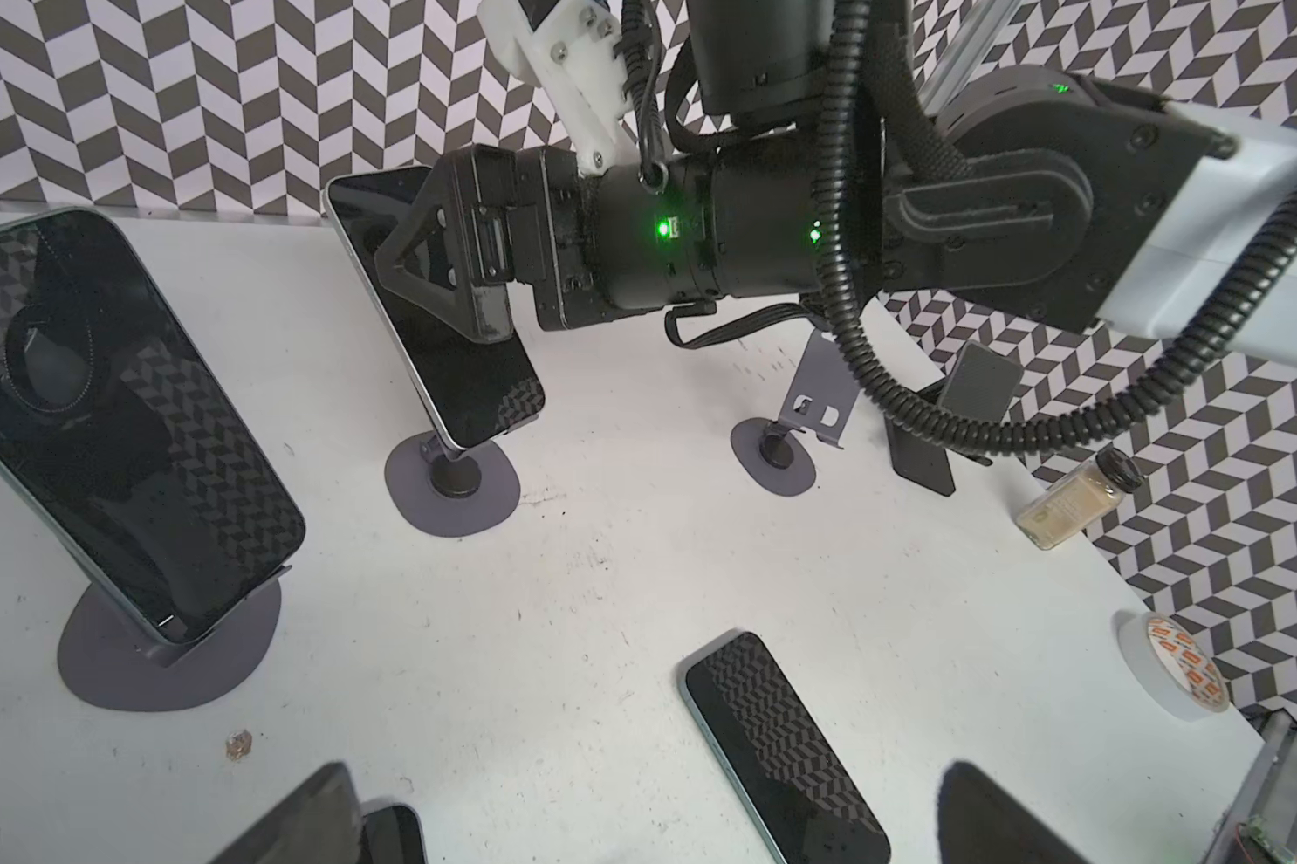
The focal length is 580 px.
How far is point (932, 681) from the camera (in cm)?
44.8
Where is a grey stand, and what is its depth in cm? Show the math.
Position in the image: (453, 493)
Opposite edges: (385, 476), (519, 498)
Span in pixels = sqrt((519 - 385)**2 + (498 - 476)**2) = 136 px
True span ~ 8.8 cm
Depth = focal length * true span / span in pixels = 580 * 8.8 / 136 = 37.5 cm
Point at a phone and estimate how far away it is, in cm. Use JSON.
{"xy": [802, 798], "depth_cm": 34.4}
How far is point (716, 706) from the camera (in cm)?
35.8
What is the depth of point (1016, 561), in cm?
58.0
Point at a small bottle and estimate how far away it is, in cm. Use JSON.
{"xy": [1087, 493], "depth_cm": 56.1}
